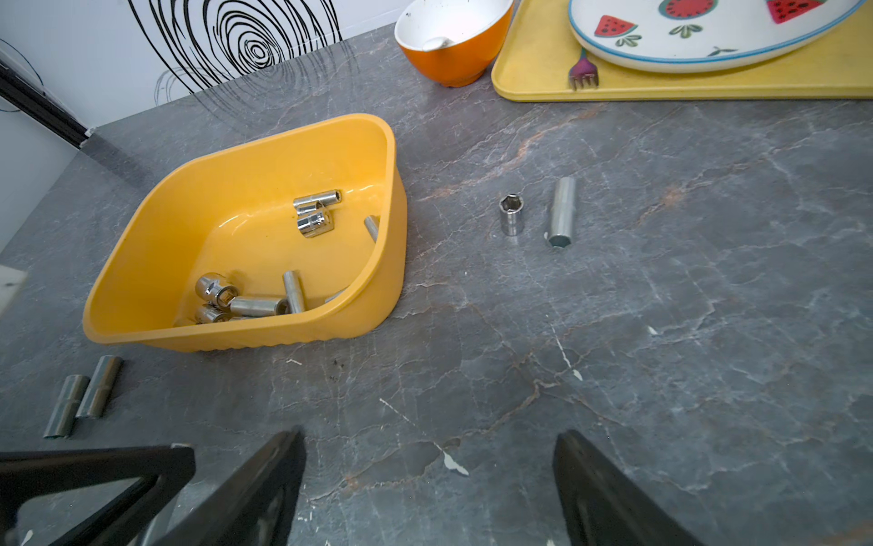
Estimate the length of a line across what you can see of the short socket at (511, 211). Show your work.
Physical size: about 2.8 cm
Edge pixels: (511, 194), (511, 235)
Apparent size = 235 - 194 = 41 px
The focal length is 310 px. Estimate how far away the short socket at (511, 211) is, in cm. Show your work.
Distance = focal length * physical size / apparent size = 310 * 2.8 / 41 = 21.2 cm
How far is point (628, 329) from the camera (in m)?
0.179
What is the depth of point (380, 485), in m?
0.178
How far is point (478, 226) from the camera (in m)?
0.241
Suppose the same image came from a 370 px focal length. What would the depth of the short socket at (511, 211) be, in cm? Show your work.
Distance = focal length * physical size / apparent size = 370 * 2.8 / 41 = 25.3 cm
